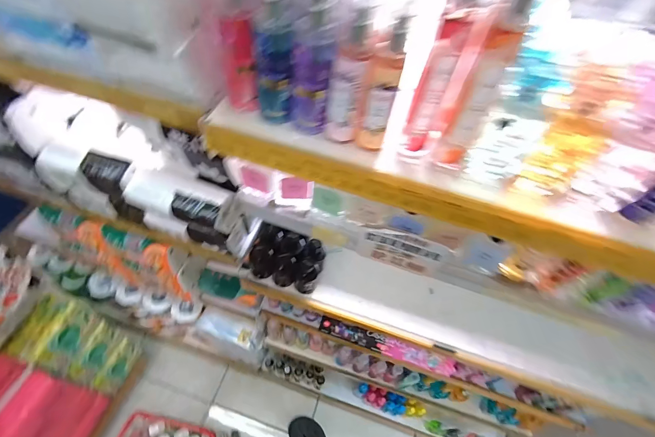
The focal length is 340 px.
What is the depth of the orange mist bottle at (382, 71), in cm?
35.9
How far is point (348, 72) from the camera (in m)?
0.345
